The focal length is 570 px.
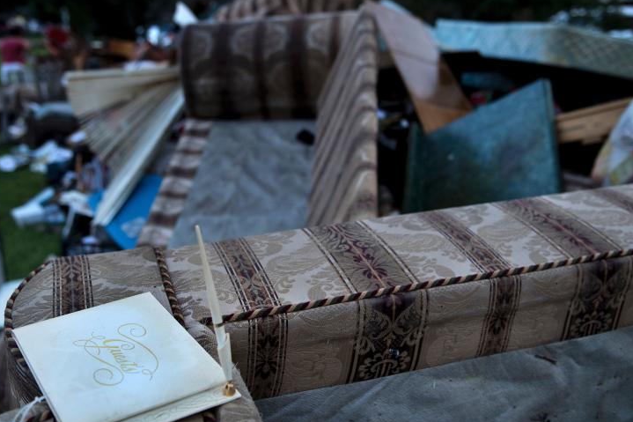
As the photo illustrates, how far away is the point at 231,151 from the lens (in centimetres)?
376

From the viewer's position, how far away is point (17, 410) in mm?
824

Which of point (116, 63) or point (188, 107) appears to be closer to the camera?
point (188, 107)

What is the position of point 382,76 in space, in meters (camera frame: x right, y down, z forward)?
(0.44, -0.89, 3.81)

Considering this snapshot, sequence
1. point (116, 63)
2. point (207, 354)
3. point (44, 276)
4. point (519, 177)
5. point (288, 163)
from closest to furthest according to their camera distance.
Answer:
point (207, 354), point (44, 276), point (519, 177), point (288, 163), point (116, 63)

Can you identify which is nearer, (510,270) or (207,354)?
(207,354)

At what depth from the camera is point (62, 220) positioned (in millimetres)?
4388

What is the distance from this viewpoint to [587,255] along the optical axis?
1182 mm

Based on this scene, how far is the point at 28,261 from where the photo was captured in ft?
12.3

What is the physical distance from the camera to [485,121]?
2.81m

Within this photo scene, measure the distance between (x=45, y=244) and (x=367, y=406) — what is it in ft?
11.5

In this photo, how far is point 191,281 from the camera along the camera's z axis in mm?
1112

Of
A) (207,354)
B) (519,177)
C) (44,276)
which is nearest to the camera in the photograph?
(207,354)

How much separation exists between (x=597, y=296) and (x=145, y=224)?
2.57 meters

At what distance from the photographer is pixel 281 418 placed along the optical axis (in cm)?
108

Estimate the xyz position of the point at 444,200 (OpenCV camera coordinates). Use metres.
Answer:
(0.58, -0.05, 2.64)

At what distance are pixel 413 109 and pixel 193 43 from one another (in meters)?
1.63

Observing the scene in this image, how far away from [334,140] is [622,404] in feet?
6.00

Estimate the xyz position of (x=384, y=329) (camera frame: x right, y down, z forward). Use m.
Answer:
(0.12, 0.22, 1.07)

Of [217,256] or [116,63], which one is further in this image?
[116,63]

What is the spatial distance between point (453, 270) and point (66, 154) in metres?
5.07

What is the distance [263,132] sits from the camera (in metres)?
3.92

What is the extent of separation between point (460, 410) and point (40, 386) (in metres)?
0.80
